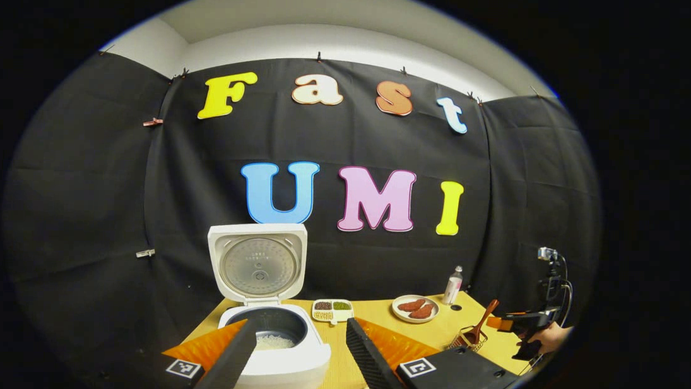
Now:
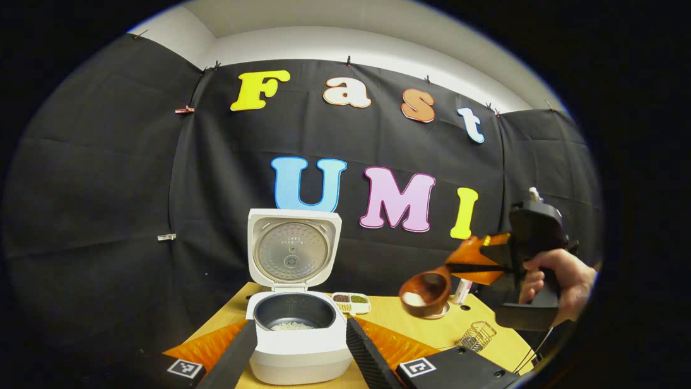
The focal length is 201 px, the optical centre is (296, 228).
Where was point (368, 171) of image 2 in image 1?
[342, 172]
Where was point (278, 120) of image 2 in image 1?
[246, 125]
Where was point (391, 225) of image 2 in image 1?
[371, 227]
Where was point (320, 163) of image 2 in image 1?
[291, 167]
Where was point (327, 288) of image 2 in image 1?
[310, 295]
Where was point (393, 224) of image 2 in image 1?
[373, 225]
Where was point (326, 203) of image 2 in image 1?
[301, 209]
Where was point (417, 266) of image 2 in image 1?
[402, 266]
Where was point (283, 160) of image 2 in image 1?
[253, 167]
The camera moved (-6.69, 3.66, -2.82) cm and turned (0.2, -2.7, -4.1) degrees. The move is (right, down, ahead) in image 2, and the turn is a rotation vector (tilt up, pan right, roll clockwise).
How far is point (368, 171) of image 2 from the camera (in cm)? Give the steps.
In image 1: (342, 172)
Lens distortion: too large to triangulate
Depth ≈ 81.8 cm
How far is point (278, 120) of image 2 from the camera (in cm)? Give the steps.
In image 1: (246, 125)
Lens distortion: too large to triangulate
Depth ≈ 81.7 cm
